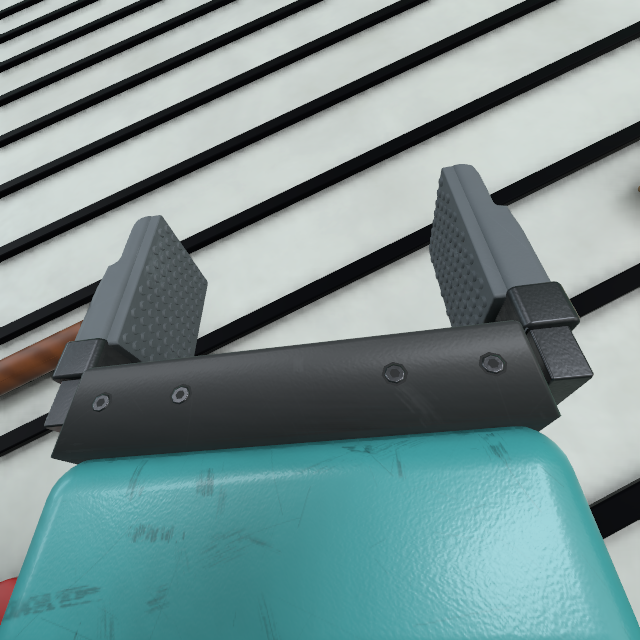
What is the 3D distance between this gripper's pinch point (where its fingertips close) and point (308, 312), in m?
0.33

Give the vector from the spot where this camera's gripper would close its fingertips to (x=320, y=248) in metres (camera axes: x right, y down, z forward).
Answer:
(0.006, -0.073, 0.370)

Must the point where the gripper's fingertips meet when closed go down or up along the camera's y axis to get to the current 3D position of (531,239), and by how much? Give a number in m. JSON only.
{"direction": "up", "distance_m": 0.075}

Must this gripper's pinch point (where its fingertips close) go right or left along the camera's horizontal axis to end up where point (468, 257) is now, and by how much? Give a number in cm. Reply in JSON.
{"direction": "right", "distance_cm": 4.5}

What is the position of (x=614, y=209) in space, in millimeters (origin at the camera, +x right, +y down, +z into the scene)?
(390, -146, 445)

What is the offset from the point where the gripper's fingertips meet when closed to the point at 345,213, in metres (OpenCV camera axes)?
(0.045, -0.131, 0.389)

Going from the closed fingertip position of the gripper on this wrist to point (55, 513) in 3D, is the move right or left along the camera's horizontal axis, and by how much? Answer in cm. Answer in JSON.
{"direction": "left", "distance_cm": 4.1}

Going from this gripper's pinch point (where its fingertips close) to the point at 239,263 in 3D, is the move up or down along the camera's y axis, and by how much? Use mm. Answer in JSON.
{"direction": "up", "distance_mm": 53}

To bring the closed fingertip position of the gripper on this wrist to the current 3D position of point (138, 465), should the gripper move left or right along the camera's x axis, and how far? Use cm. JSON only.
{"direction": "left", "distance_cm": 2.8}

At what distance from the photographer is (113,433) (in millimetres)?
66

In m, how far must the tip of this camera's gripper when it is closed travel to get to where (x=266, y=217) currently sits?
0.44

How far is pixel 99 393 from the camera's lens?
72mm

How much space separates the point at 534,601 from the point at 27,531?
22.05 inches

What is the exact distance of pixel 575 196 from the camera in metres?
0.46

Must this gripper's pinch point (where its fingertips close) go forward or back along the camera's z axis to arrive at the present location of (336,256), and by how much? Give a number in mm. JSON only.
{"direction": "forward", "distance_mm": 360}

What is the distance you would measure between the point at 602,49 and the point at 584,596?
822 millimetres

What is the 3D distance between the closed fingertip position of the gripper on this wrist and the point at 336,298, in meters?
0.33

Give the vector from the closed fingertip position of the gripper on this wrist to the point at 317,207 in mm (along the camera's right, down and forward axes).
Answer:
(2, -145, 404)

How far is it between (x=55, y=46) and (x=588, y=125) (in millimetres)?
1276

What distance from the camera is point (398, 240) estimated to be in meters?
0.46
